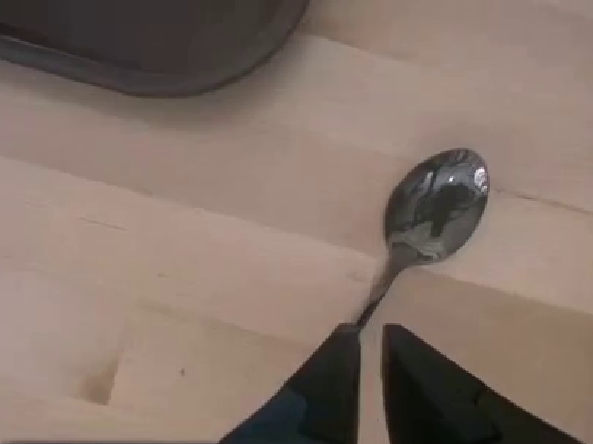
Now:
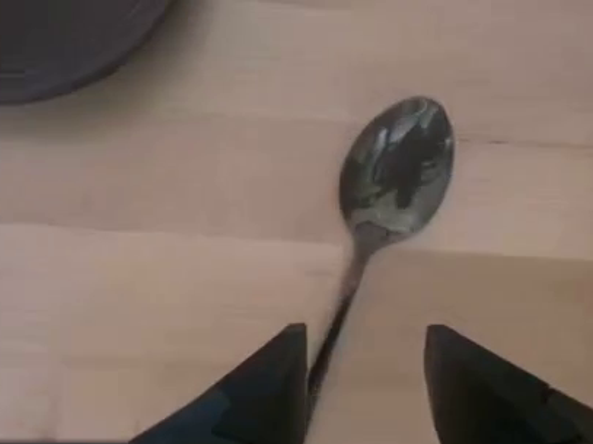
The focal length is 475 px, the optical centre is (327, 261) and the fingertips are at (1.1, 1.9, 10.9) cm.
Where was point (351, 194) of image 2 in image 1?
[394, 218]
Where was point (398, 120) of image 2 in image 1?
[444, 166]
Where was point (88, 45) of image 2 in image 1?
[216, 61]
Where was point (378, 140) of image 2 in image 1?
[424, 179]
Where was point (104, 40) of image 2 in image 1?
[229, 58]
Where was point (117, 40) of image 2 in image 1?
[239, 61]
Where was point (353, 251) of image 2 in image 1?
[386, 264]
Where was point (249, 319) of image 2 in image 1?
[291, 302]
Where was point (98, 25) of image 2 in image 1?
[226, 45]
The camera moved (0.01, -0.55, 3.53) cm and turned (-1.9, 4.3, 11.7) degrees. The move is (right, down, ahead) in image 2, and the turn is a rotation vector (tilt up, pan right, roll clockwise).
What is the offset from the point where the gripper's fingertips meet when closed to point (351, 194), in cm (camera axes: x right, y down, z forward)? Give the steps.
In image 1: (394, 218)
Lens distortion: small
Corrected for the turn = (394, 218) rotated by (1.9, -4.3, -11.7) degrees = (347, 193)
Parallax in x = 347 − 351 = -4 px, too small to triangulate
Estimated depth ≈ 17.4 cm
Right of the camera = (x − centre x) × depth ÷ focal length = (351 − 327) × 17.4 ÷ 475 = 0.9 cm
Down from the camera = (y − centre y) × depth ÷ focal length = (194 − 261) × 17.4 ÷ 475 = -2.5 cm
From the fingertips = (right, down, depth) − fingertips = (0.9, -2.5, 17.4) − (1.1, 1.9, 10.9) = (-0.2, -4.4, 6.5) cm
Between the fingers? no
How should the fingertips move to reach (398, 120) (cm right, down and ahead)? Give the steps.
In image 1: (444, 166)
Lens distortion: small, but there's too little parallax to triangulate reliably
Estimated depth ≈ 16.9 cm
Right of the camera = (x − centre x) × depth ÷ focal length = (398 − 327) × 16.9 ÷ 475 = 2.5 cm
Down from the camera = (y − centre y) × depth ÷ focal length = (120 − 261) × 16.9 ÷ 475 = -5.0 cm
From the fingertips = (right, down, depth) − fingertips = (2.5, -5.0, 16.9) − (1.1, 1.9, 10.9) = (1.4, -6.9, 6.0) cm
Between the fingers? no
